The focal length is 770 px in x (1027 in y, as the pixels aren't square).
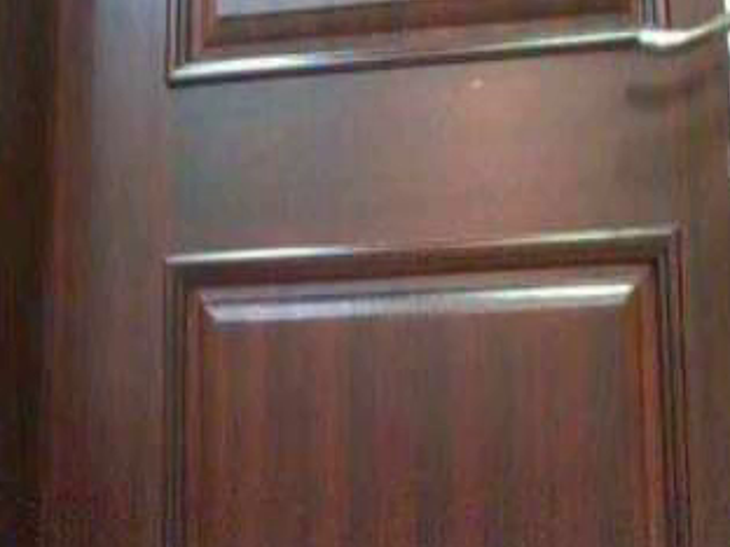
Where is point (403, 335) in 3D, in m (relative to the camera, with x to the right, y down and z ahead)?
(0.033, 0.040, 0.644)

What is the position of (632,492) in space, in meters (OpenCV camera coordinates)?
(0.216, 0.132, 0.603)

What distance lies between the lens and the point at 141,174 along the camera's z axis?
69.4 cm

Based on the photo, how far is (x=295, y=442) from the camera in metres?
0.643

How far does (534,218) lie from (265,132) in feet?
0.796

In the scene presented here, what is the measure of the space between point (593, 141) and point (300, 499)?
33.5 centimetres

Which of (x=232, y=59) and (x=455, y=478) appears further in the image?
(x=232, y=59)

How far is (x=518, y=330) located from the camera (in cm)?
63.2

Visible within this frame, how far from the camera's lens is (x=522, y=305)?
63.5 centimetres

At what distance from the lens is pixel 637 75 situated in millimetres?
650

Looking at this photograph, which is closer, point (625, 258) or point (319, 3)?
point (625, 258)

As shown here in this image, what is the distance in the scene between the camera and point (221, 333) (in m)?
0.664

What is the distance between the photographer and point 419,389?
0.636 metres

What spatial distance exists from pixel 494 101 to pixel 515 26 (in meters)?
0.053

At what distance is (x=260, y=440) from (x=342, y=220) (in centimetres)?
15.9

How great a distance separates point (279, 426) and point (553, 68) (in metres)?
0.329

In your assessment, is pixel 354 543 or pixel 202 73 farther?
pixel 202 73

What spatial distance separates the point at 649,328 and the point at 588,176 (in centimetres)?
10.7

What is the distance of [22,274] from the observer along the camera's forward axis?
0.644 meters

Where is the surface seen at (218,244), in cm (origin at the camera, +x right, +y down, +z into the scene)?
(-12.9, -1.9, 67.6)

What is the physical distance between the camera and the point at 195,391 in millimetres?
660
